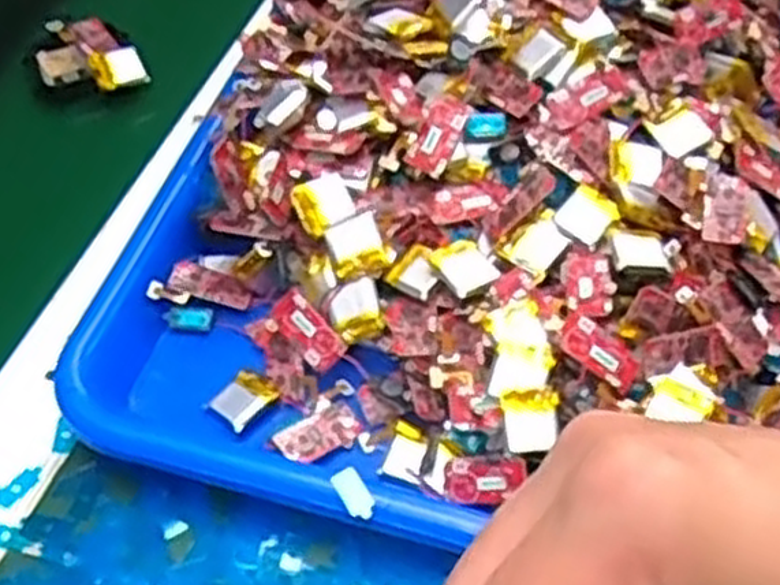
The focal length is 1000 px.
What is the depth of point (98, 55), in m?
0.46
